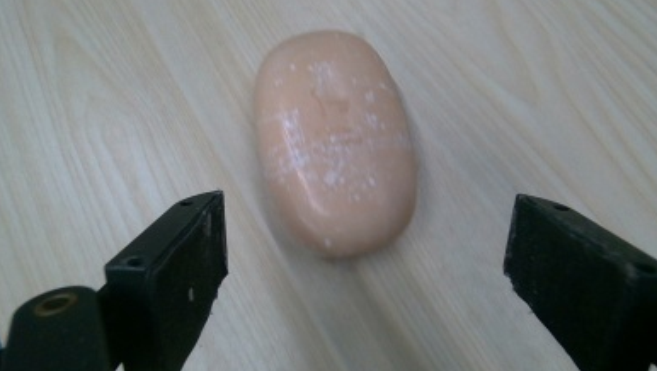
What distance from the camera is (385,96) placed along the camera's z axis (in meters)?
0.139

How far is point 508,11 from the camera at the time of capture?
172 mm

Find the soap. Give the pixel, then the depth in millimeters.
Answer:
[336,140], 133 millimeters

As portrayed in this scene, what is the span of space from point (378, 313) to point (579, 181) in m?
0.102

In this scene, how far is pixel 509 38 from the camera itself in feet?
0.554

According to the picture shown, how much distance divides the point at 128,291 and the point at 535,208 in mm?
83

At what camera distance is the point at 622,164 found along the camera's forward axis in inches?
6.16

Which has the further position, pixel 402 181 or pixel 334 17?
pixel 334 17

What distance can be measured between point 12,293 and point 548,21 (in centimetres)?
26.1

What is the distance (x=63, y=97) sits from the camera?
0.168 meters

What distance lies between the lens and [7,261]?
15.3cm

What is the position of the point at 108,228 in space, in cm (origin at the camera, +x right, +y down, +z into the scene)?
(-9.3, 1.8, 15.5)

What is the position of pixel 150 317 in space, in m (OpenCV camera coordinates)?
(-0.030, 0.022, 0.063)

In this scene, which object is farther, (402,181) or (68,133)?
(68,133)

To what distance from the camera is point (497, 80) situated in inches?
6.48

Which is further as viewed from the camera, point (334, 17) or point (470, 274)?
point (334, 17)

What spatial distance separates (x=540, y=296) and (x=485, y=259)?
0.232 feet

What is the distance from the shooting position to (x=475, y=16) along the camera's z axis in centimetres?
17.1
